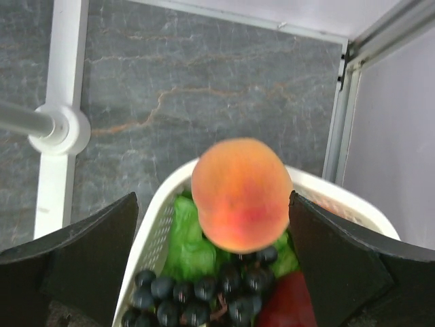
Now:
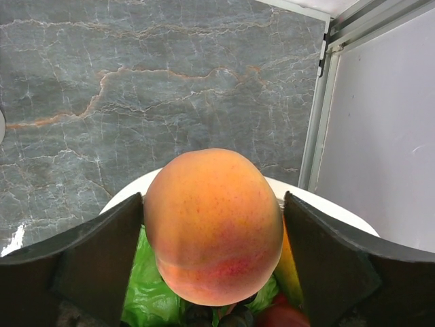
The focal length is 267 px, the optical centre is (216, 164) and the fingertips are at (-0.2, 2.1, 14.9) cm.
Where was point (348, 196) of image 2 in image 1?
[367, 195]
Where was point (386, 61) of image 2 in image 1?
[398, 74]
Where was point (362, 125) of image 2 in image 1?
[379, 130]
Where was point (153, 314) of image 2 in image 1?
[195, 268]
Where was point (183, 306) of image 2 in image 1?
[218, 262]
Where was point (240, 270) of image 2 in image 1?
[259, 218]
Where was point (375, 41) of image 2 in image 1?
[390, 58]
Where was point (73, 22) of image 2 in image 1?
[141, 56]
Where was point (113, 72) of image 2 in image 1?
[168, 91]
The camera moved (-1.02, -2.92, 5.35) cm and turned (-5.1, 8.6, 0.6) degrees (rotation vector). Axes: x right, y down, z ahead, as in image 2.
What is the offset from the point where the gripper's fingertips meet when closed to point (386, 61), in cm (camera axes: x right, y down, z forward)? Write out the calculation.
Match in image 1: (398, 74)
Lens distortion: small
Corrected for the turn = (398, 74) rotated by (5.1, -8.6, -0.6) degrees = (348, 54)
Disparity in x = 348 - 386 = -38 px
Pixels from centre = 348 - 216 = 132 px
Depth = (focal length · move right - pixels from centre · move ahead) / disparity = (267 · (-1.02) - 132 · 5.35) / (-38) = (-272.34 - 706.2) / (-38) = -978.54 / (-38) = 25.8 cm
Right of the camera ≈ 16.7 cm
Down from the camera ≈ -10.0 cm
From the fingertips = (right, down, depth) - fingertips = (16.7, -10.0, 25.8) - (-0.2, 2.1, 14.9) = (16.9, -12.1, 10.9) cm
If I closed now, would that point be between the fingertips? no
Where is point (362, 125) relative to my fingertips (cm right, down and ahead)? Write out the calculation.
Match in image 1: (379, 130)
Lens distortion: small
Corrected for the turn = (379, 130) rotated by (5.1, -8.6, -0.6) degrees = (330, 108)
Disparity in x = 330 - 362 = -32 px
Pixels from centre = 330 - 216 = 114 px
Depth = (focal length · move right - pixels from centre · move ahead) / disparity = (267 · (-1.02) - 114 · 5.35) / (-32) = (-272.34 - 609.9) / (-32) = -882.24 / (-32) = 27.6 cm
Right of the camera ≈ 15.3 cm
Down from the camera ≈ -4.1 cm
From the fingertips = (right, down, depth) - fingertips = (15.3, -4.1, 27.6) - (-0.2, 2.1, 14.9) = (15.5, -6.2, 12.7) cm
If I closed now, would that point be between the fingertips? no
